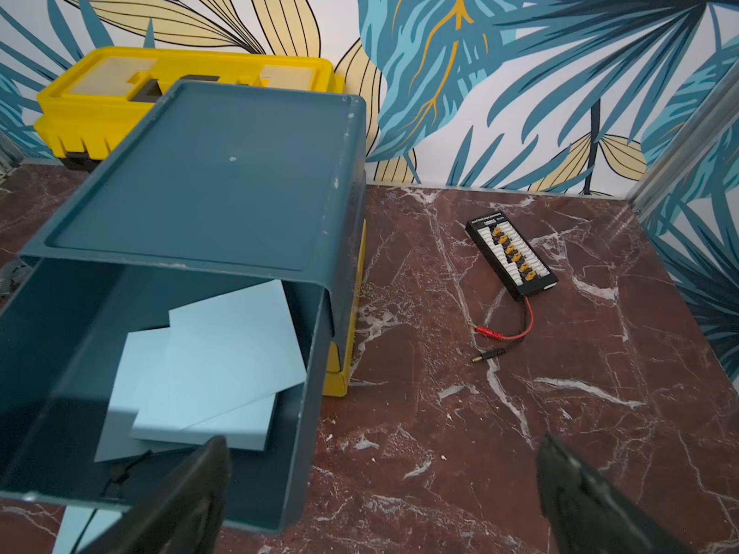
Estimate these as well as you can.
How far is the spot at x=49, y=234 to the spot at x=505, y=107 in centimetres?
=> 55.5
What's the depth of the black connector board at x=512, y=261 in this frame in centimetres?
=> 45.9
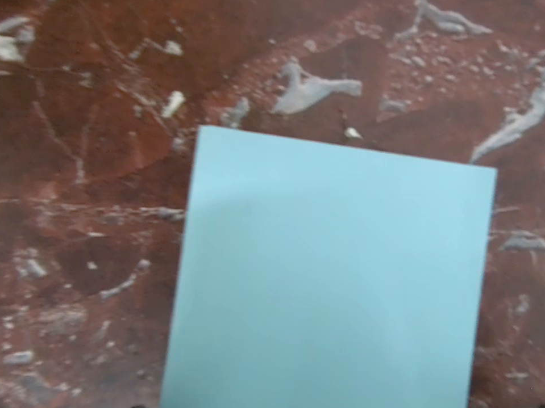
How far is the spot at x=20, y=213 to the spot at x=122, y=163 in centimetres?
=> 3.1
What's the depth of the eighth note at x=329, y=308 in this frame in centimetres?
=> 9.8
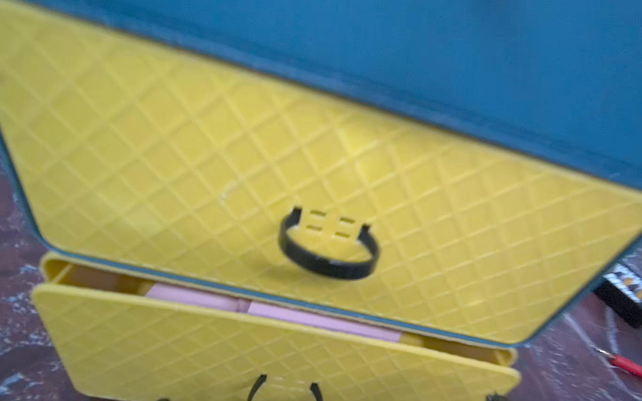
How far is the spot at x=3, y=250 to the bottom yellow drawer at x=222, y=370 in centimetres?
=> 16.9
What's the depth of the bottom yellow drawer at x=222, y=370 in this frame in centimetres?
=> 12.5
